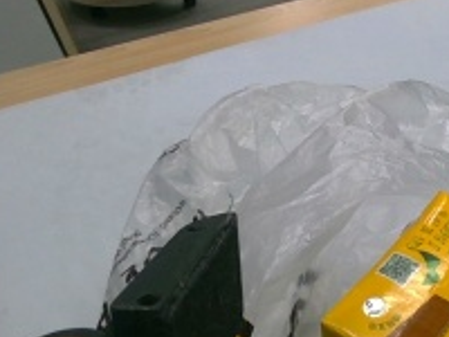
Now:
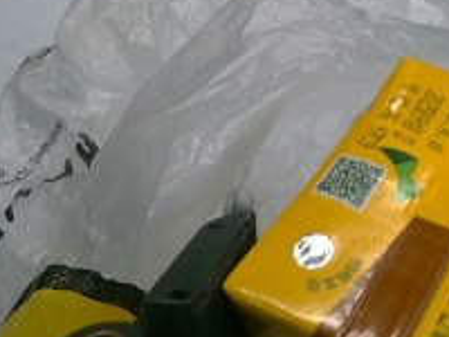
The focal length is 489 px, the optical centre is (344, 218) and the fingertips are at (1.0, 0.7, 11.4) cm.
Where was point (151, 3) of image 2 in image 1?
[257, 120]
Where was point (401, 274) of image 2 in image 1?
[422, 326]
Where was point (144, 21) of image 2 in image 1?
[250, 132]
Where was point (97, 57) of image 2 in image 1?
[214, 155]
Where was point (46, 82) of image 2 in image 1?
[177, 170]
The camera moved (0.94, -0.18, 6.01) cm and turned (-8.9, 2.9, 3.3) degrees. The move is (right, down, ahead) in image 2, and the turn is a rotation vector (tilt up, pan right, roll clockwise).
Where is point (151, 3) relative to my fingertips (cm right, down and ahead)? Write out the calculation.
In image 1: (257, 120)
Lens distortion: small
Corrected for the turn = (257, 120) rotated by (8.9, -2.9, -3.3) degrees = (219, 43)
Parallax in x = 219 − 151 = 68 px
Pixels from centre = 219 − 344 = -125 px
Depth = (focal length × move right − pixels from centre × move ahead) / parallax = (489 × 0.94 − (-125) × 6.01) / 68 = (459.66 − (-751.25)) / 68 = 1210.91 / 68 = 17.8 cm
Right of the camera = (x − centre x) × depth / focal length = (151 − 344) × 17.8 / 489 = -7.0 cm
Down from the camera = (y − centre y) × depth / focal length = (3 − 218) × 17.8 / 489 = -7.8 cm
Offset = (right, down, depth) − fingertips = (-7.0, -7.8, 17.8) − (1.0, 0.7, 11.4) = (-8.0, -8.5, 6.4) cm
Between the fingers? no
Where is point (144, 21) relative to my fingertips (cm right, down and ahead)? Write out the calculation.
In image 1: (250, 132)
Lens distortion: small
Corrected for the turn = (250, 132) rotated by (8.9, -2.9, -3.3) degrees = (212, 56)
Parallax in x = 212 − 144 = 68 px
Pixels from centre = 212 − 344 = -132 px
Depth = (focal length × move right − pixels from centre × move ahead) / parallax = (489 × 0.94 − (-132) × 6.01) / 68 = (459.66 − (-793.32)) / 68 = 1252.98 / 68 = 18.4 cm
Right of the camera = (x − centre x) × depth / focal length = (144 − 344) × 18.4 / 489 = -7.5 cm
Down from the camera = (y − centre y) × depth / focal length = (21 − 218) × 18.4 / 489 = -7.4 cm
Offset = (right, down, depth) − fingertips = (-7.5, -7.4, 18.4) − (1.0, 0.7, 11.4) = (-8.5, -8.1, 7.0) cm
Between the fingers? no
